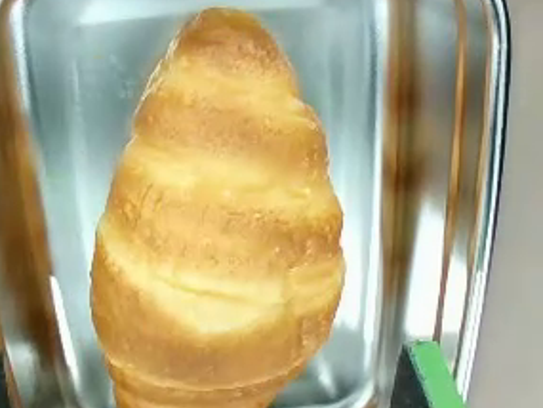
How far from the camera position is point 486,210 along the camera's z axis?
0.156 meters

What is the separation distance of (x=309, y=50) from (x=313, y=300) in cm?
6.8

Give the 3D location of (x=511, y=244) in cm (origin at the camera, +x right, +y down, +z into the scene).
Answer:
(8.1, 1.4, 22.5)

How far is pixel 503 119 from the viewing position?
14.7 cm

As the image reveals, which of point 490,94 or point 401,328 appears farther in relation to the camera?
point 401,328

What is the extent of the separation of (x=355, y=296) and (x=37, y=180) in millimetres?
105

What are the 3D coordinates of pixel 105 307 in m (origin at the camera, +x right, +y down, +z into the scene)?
(-0.042, 0.027, 0.170)

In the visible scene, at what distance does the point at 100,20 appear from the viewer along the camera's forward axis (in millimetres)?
177

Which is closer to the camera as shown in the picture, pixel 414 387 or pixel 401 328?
pixel 414 387

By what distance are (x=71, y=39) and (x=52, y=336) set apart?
93mm

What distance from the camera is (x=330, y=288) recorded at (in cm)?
17.5

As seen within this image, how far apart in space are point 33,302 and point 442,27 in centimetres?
13.7

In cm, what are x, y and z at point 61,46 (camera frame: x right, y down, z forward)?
(-5.7, -4.3, 17.9)

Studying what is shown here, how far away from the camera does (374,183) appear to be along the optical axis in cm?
20.4

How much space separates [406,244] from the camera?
7.85 inches

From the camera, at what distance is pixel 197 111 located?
15.7 centimetres

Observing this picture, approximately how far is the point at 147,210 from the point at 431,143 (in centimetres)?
7.6

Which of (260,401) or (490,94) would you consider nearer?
(490,94)

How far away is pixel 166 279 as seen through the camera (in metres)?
0.160

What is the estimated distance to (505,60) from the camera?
13.9 cm

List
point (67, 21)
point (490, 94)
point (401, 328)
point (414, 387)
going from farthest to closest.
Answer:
point (401, 328) → point (67, 21) → point (490, 94) → point (414, 387)

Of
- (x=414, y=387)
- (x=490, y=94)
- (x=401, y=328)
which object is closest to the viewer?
(x=414, y=387)

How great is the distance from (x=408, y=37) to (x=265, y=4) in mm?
39
